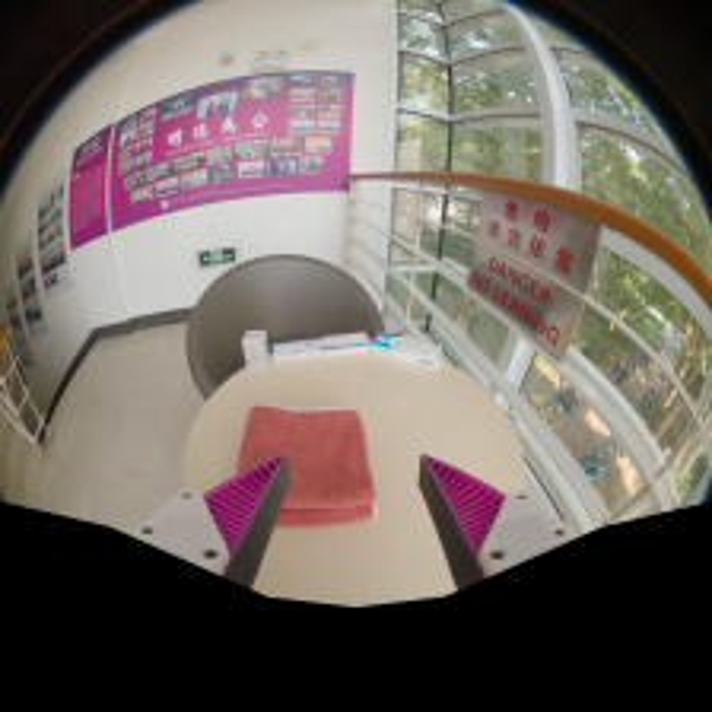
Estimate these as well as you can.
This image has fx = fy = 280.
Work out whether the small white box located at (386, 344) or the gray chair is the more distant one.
gray chair

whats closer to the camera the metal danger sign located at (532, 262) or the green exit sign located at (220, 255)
metal danger sign

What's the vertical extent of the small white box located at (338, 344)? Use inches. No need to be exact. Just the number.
1

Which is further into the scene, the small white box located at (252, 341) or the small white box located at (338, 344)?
small white box located at (338, 344)

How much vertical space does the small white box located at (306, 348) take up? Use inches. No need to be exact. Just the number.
1

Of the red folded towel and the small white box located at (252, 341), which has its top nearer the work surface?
red folded towel

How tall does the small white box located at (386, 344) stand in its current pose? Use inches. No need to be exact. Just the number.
1

